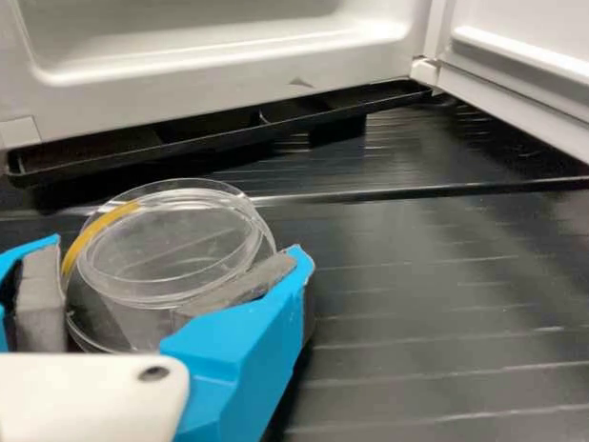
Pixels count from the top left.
> Checking: how far is pixel (391,283) from my camera right now? (in m)
0.217 metres.
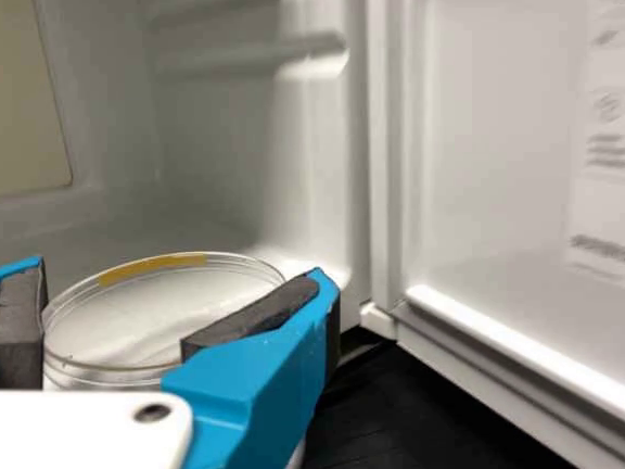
> Checking: how far is the open door seen at (510,141) from my camera right now? (in m)
0.202 metres.
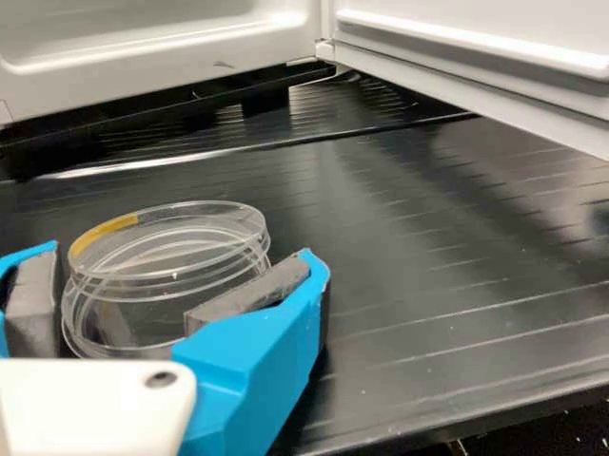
> Checking: how far is pixel (345,35) from my camera right now? (in m)
0.369 metres.
